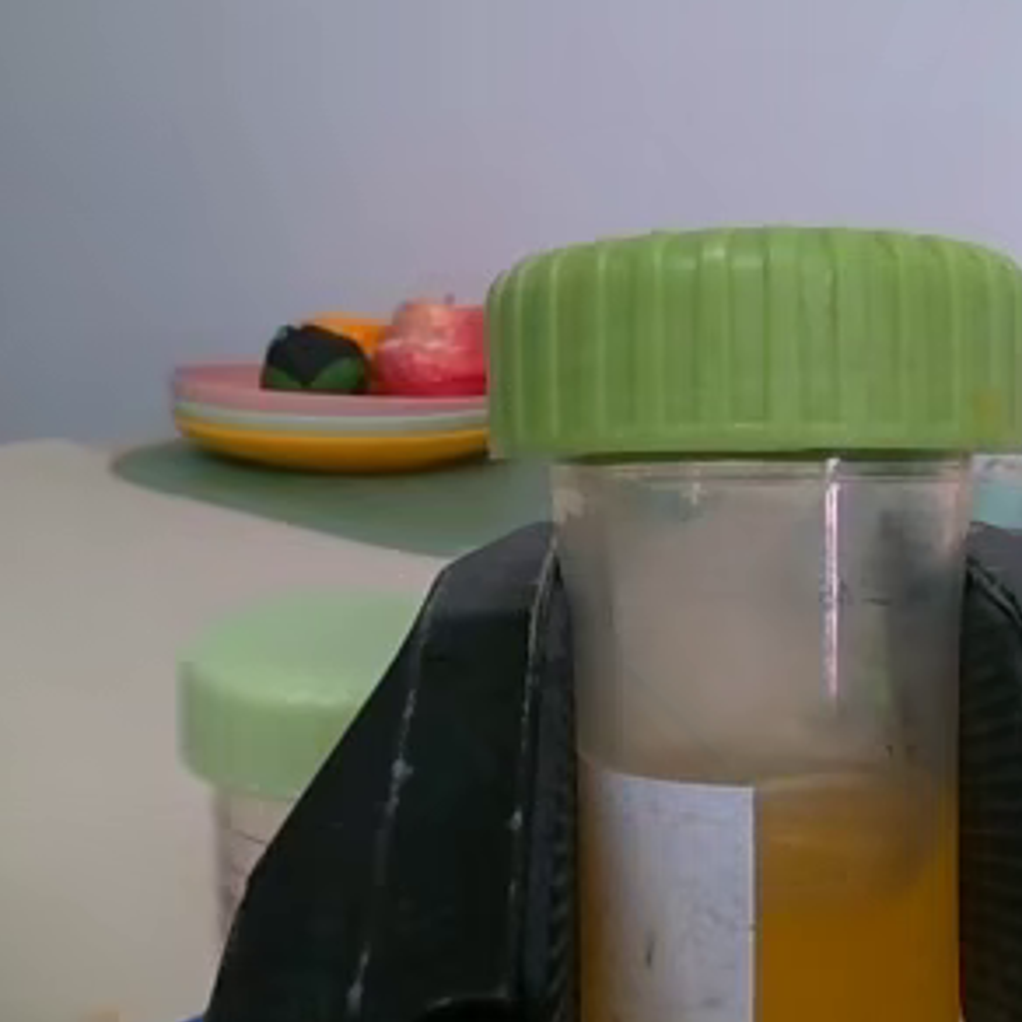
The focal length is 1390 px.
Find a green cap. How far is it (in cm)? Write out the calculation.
Pixel: (782, 337)
Opposite edges: (757, 228), (761, 452)
Size in pixels = √((761 − 757)² + (452 − 228)²) = 224 px
Physical size ≈ 1.2 cm
Depth = focal length × physical size ÷ size in pixels = 1390 × 1.2 ÷ 224 = 7.4 cm
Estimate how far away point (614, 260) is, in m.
0.08
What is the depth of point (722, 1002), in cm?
7.9
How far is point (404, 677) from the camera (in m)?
0.08
